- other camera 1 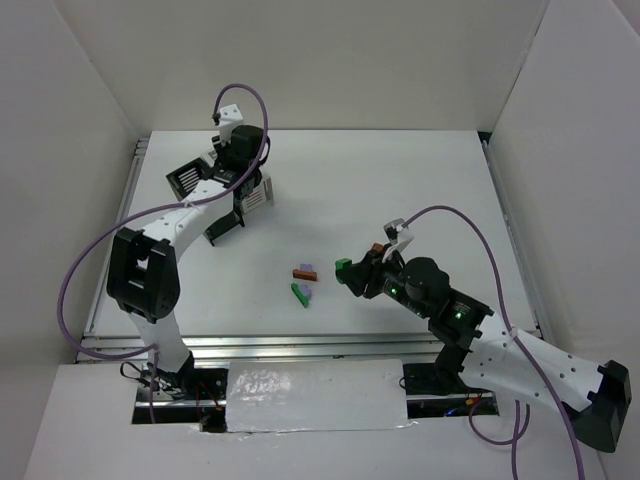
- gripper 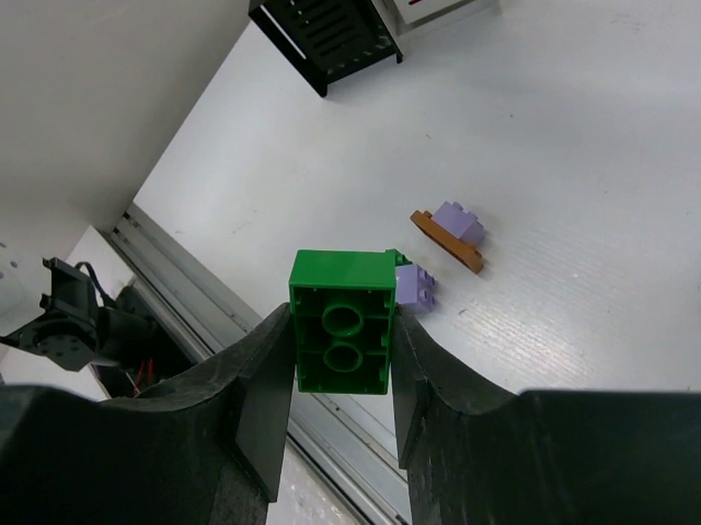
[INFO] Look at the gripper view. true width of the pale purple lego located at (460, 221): 0.9 inches
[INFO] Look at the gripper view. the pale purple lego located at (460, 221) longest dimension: 1.7 inches
